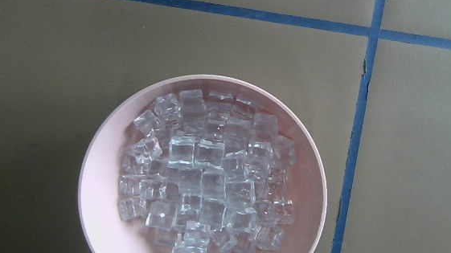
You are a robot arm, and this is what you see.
camera-to-pink bowl distance: 33.2 centimeters
the ice at (x=268, y=236) width: 2.7 centimeters
depth of the ice at (x=268, y=236): 35.1 centimeters
